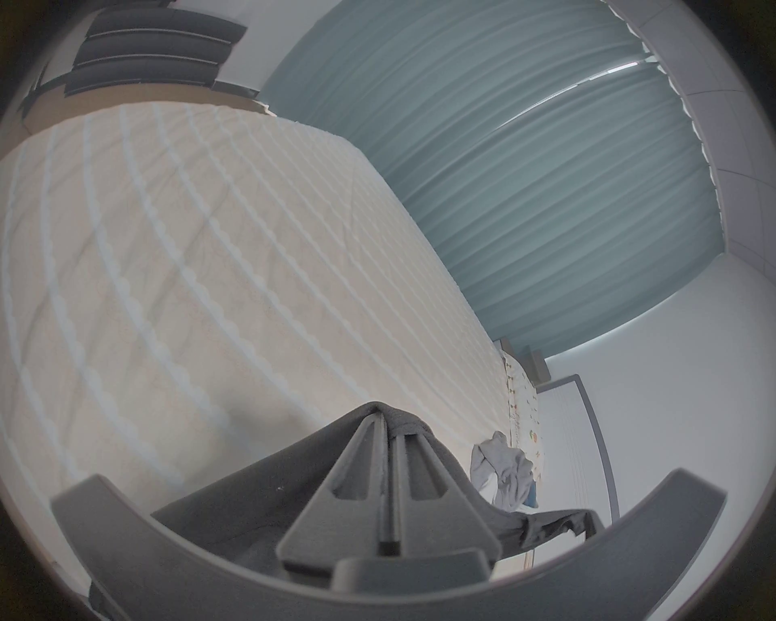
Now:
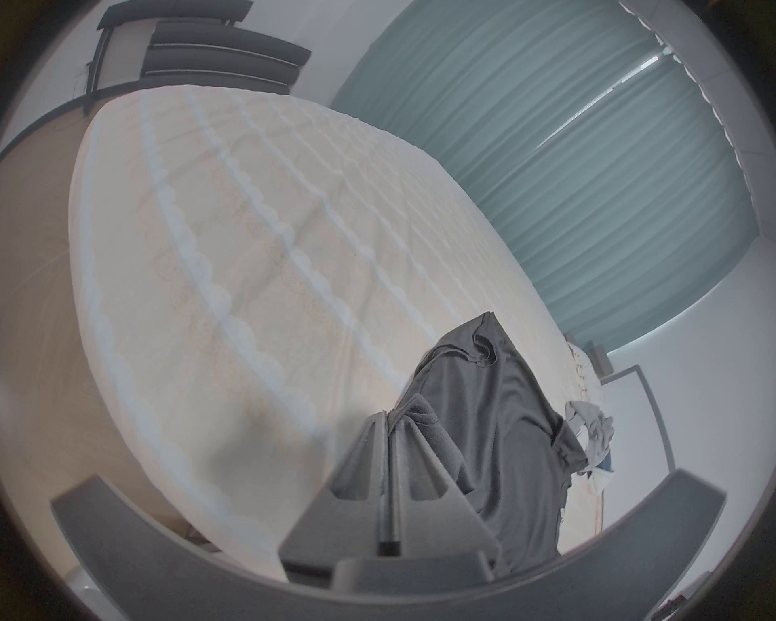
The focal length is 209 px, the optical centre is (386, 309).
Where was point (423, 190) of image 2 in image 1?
[272, 192]
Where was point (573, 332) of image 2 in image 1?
[508, 337]
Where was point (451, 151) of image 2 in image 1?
[385, 138]
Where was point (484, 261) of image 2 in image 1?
[356, 285]
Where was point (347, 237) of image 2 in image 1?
[62, 333]
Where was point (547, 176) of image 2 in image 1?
[489, 171]
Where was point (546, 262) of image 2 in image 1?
[482, 266]
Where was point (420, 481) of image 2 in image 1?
on the gripper
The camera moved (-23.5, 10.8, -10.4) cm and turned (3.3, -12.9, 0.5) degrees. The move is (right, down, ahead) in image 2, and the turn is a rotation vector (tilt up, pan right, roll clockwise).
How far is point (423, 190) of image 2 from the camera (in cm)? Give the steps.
Same point in image 1: (272, 192)
Lens distortion: too large to triangulate
Estimated depth ~ 49.9 cm
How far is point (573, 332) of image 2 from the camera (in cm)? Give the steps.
Same point in image 1: (508, 337)
Lens distortion: too large to triangulate
Estimated depth ~ 139.5 cm
